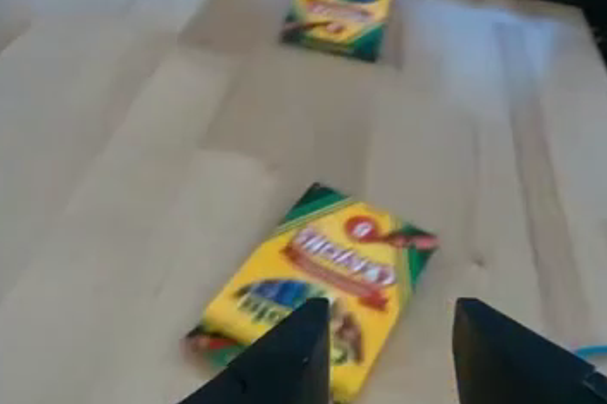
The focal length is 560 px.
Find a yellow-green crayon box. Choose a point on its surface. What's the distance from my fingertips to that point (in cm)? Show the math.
Where the fingertips would meet: pixel (389, 324), depth ≈ 11.0 cm
Yellow-green crayon box: pixel (320, 277), depth ≈ 24.9 cm
Forward = object depth - fingertip depth = 24.9 - 11.0 = 13.9 cm
Right of the fingertips ≈ -1.8 cm
Down from the fingertips ≈ 0.3 cm
Straight-line distance = √(forward² + right² + down²) = √(13.9² + (-1.8)² + 0.3²) = 14.0 cm
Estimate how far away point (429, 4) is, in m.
0.49
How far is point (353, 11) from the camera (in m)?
0.43
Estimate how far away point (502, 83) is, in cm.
41.4
